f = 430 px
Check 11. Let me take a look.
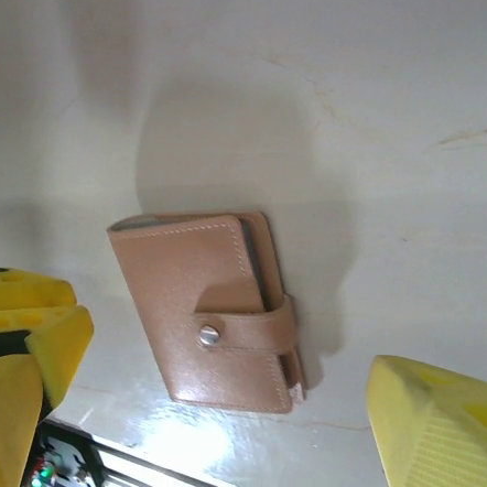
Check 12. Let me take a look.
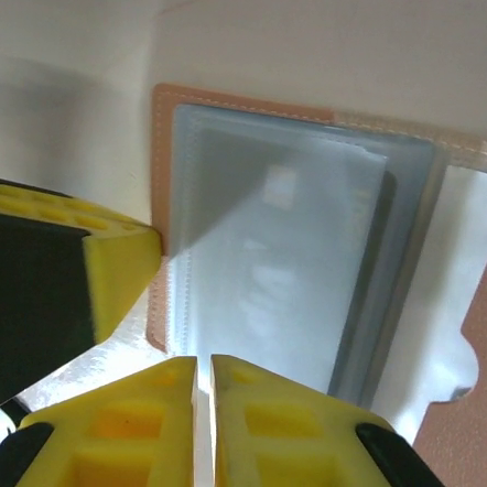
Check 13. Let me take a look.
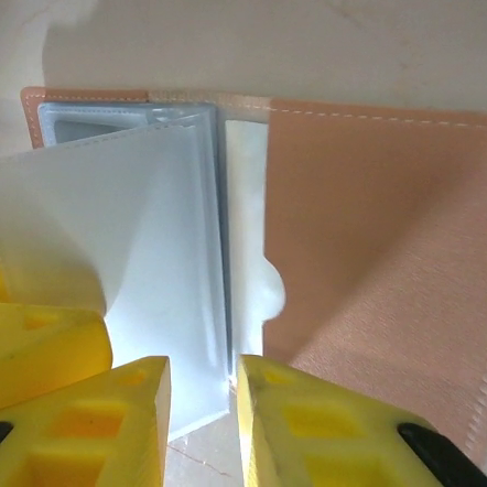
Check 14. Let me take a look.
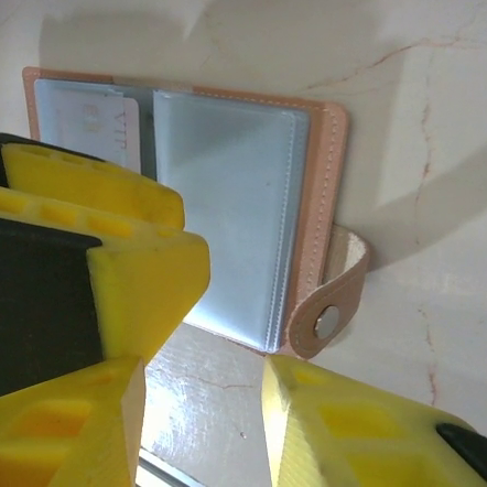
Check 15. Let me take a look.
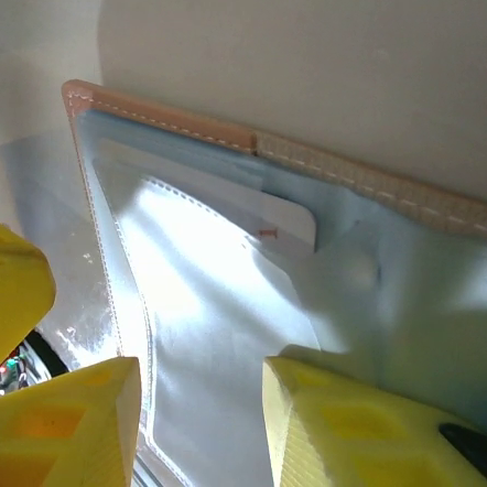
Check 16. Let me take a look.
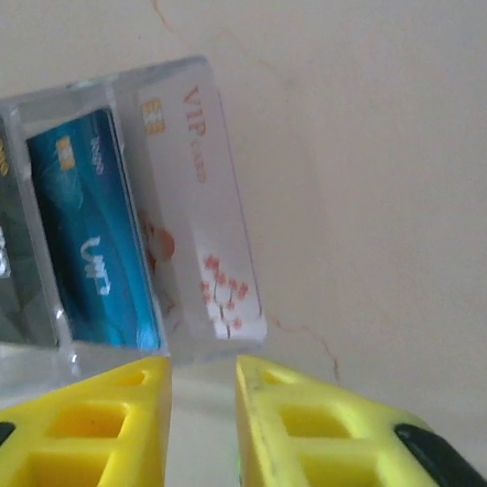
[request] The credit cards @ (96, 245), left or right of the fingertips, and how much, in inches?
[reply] left by 1.5
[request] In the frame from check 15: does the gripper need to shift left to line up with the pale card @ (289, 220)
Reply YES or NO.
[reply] NO.
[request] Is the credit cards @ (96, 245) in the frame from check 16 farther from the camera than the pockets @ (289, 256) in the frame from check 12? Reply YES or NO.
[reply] YES.
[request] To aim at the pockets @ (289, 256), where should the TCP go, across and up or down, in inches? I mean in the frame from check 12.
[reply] right by 0.9; up by 0.5
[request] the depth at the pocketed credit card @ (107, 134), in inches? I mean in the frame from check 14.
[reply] 7.3
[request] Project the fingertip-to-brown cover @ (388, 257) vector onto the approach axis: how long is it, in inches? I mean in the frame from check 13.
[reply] 0.7
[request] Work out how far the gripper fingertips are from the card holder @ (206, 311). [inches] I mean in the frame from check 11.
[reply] 4.0
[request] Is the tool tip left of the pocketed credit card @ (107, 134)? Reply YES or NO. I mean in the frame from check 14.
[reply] NO.
